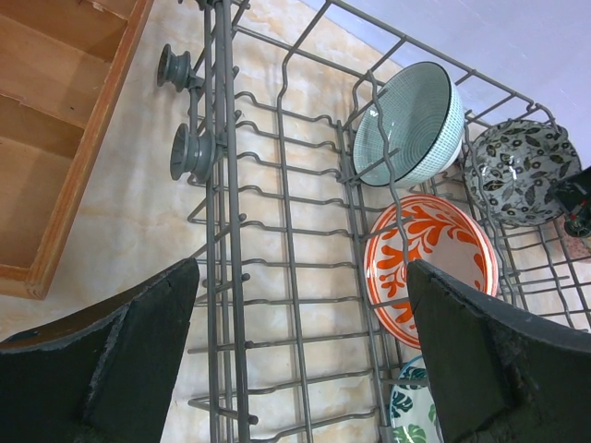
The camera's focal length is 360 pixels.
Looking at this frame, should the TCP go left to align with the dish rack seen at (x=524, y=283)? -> No.
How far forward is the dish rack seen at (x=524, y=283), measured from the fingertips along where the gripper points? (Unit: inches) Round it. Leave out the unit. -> 6
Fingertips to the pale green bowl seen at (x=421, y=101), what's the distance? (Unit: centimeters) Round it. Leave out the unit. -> 25
